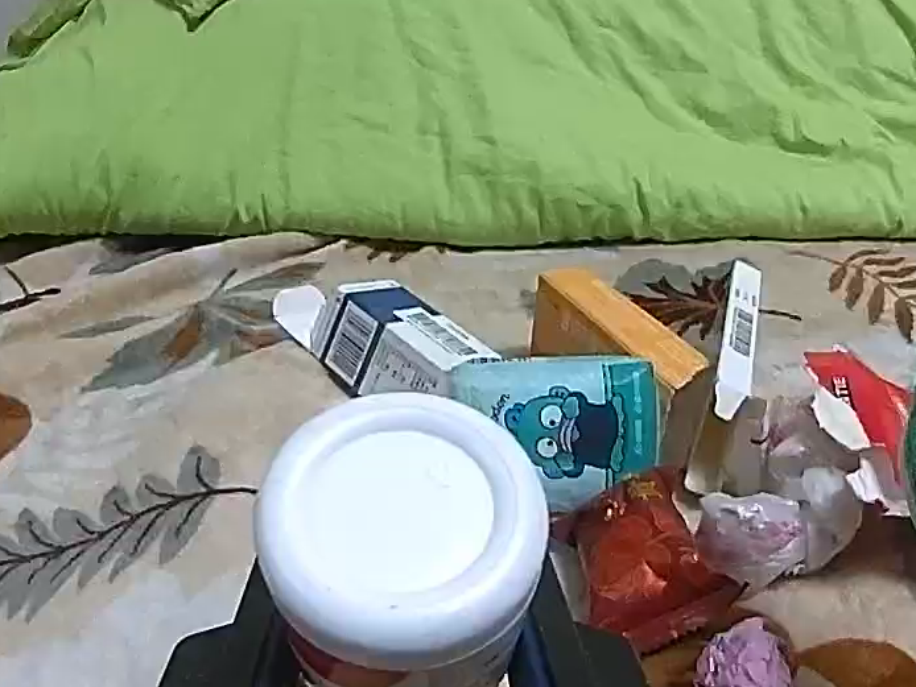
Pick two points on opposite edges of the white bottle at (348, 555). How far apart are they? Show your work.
True size ≈ 2.8 cm
Endpoints: (254, 521), (522, 618)
Size in the image = √((522 − 254)² + (618 − 521)²) = 285 px
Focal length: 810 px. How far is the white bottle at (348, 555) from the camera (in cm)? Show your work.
Depth = focal length × true size ÷ size in the image = 810 × 2.8 ÷ 285 = 8.0 cm
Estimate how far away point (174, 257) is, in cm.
50.7
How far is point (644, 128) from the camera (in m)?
0.552
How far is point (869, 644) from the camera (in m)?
0.210
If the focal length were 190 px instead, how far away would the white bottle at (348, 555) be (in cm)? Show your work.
Depth = focal length × true size ÷ size in the image = 190 × 2.8 ÷ 285 = 1.9 cm
